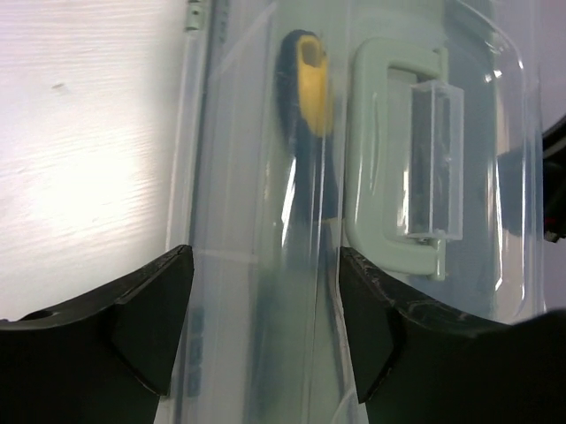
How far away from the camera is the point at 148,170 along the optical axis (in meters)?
0.316

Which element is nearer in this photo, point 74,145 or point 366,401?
point 366,401

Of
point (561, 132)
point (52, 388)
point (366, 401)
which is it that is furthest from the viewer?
point (561, 132)

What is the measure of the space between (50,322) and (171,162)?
0.893 feet

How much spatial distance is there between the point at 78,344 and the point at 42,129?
283mm

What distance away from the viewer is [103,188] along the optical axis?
300mm

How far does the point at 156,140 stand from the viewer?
0.319m

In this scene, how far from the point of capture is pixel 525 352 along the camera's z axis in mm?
40

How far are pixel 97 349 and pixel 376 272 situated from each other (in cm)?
7.9

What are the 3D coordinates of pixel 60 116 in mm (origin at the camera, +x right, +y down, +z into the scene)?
(-181, -83, 287)

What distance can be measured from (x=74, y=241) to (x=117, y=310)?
0.246 metres

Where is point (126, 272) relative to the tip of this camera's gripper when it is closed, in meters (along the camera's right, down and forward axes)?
(-0.127, 0.034, 0.156)

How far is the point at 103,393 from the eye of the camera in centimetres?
7.6

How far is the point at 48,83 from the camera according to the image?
11.26 inches

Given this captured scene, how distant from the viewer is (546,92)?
21.25 inches

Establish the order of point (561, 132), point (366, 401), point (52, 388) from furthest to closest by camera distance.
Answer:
1. point (561, 132)
2. point (366, 401)
3. point (52, 388)

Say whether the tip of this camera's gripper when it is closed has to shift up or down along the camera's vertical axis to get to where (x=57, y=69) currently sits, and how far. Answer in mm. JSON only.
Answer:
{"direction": "up", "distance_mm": 140}

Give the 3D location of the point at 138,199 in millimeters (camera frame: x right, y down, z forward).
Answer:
(-124, -15, 311)

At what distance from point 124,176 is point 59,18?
0.142 m

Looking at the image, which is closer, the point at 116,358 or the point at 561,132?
the point at 116,358

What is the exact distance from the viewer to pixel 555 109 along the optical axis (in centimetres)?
53.3

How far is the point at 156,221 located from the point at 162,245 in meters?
0.022

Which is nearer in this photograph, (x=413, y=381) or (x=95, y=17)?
(x=413, y=381)

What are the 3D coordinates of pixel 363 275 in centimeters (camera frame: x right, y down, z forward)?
(2.7, 1.8, 10.7)

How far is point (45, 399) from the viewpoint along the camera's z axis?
61 mm

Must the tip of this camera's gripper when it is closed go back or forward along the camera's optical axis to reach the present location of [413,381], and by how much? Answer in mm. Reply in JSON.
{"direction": "back", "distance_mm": 83}

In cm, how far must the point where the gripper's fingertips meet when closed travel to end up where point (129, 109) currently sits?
23.2
